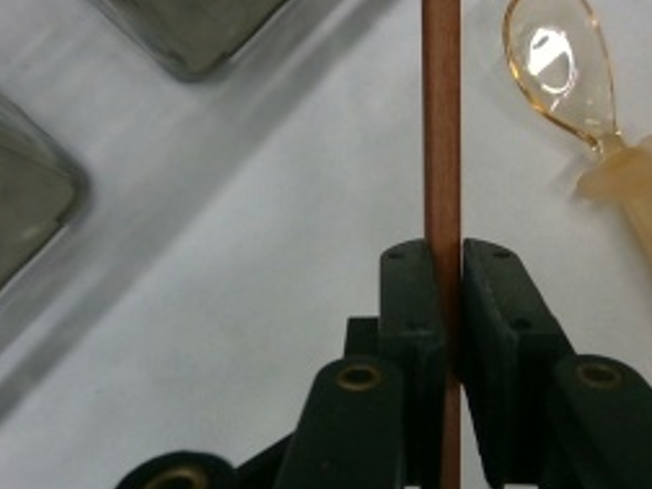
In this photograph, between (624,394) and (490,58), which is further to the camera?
(490,58)

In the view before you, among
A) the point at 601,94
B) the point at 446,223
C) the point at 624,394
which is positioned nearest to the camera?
the point at 624,394

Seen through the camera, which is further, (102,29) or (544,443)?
(102,29)

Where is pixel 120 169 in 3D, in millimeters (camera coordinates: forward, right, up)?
(163, -56, 21)

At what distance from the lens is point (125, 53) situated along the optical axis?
0.549ft

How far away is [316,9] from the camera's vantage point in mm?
164

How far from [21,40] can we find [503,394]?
6.53 inches

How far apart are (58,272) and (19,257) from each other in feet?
0.03

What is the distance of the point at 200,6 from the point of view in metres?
0.14

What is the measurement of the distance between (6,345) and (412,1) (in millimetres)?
146

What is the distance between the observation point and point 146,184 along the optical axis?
162 mm

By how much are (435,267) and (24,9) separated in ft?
0.49

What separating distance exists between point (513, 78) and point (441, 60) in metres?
0.08

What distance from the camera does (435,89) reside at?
0.296 feet

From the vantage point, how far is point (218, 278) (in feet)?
0.51

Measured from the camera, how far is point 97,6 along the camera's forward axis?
0.550ft

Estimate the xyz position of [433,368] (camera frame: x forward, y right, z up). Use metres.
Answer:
(0.072, 0.014, -0.016)

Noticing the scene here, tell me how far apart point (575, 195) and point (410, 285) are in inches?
3.54

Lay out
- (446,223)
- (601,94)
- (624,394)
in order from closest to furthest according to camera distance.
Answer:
1. (624,394)
2. (446,223)
3. (601,94)

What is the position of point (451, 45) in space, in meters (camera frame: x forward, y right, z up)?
(0.089, 0.020, 0.032)

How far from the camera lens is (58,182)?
0.482 ft

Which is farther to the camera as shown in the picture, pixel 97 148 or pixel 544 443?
pixel 97 148

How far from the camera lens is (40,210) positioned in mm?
146
